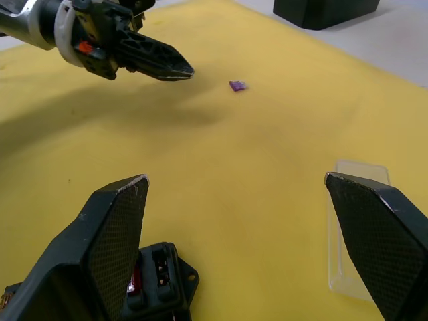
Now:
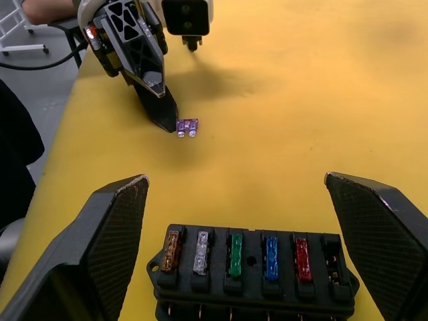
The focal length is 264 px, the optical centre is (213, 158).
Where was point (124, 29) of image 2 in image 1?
moved
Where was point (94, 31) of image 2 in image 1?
moved
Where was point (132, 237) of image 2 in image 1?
on the gripper
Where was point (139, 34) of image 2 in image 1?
moved
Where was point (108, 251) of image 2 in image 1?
on the gripper
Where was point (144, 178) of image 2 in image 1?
on the gripper
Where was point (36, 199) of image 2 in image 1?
out of view
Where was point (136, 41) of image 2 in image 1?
moved
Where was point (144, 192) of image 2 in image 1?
on the gripper
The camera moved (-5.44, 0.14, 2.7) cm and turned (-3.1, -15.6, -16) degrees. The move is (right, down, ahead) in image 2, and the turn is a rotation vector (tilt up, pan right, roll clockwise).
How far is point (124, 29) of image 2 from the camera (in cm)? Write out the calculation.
Match in image 1: it moved, so can't triangulate
Depth by eye: about 18.7 cm
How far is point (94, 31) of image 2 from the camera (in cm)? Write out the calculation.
Match in image 1: it moved, so can't triangulate
Depth by eye: about 21.2 cm
